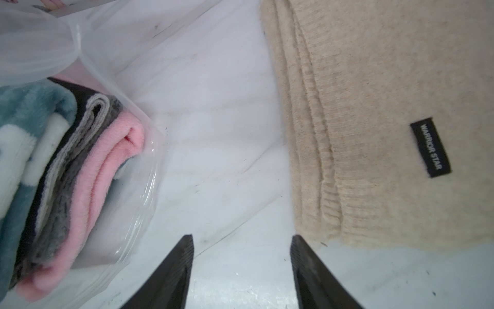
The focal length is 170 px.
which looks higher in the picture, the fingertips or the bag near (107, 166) the bag near (107, 166)
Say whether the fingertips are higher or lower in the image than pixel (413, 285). higher
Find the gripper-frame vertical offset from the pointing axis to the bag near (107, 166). down 0.033 meters
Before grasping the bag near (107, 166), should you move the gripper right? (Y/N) N
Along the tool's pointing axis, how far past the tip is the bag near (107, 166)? ~0.129 meters
